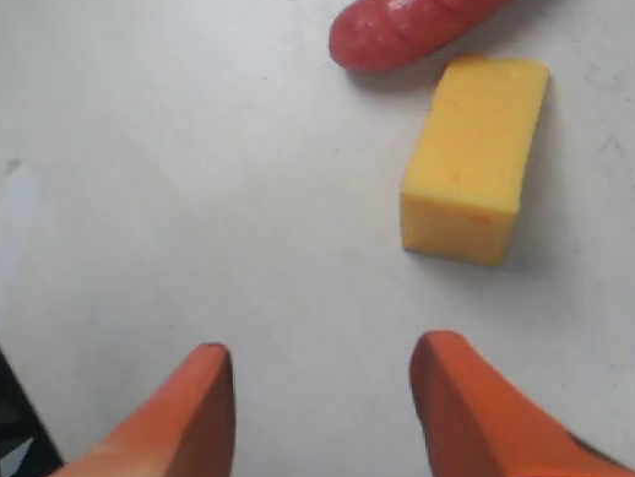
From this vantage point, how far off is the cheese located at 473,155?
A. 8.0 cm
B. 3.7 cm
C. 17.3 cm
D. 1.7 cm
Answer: C
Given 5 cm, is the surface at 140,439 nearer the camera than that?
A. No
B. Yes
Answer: A
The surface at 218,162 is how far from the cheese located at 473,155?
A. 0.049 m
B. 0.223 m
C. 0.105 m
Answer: C
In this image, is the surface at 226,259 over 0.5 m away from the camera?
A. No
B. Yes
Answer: A
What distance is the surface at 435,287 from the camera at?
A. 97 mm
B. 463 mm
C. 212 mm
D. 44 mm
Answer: C
